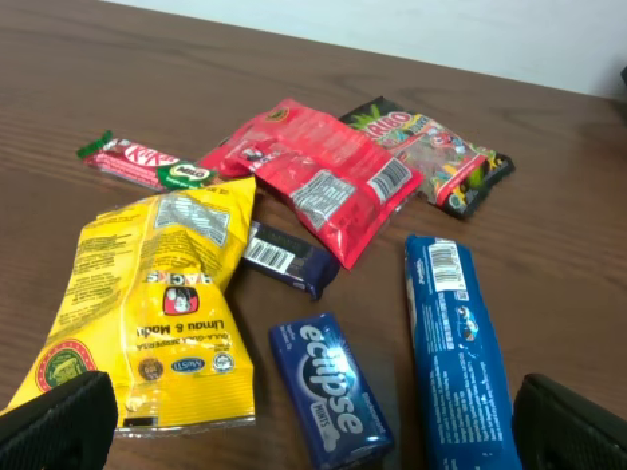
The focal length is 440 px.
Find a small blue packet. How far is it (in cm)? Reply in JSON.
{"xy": [344, 427], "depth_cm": 20.4}
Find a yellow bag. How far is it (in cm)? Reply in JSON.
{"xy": [142, 327], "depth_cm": 20.2}
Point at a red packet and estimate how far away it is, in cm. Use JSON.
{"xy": [342, 181], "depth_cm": 31.2}
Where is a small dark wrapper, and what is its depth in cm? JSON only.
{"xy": [279, 255], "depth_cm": 28.0}
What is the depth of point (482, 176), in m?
0.38
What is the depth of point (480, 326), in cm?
23.1
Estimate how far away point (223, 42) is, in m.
0.53
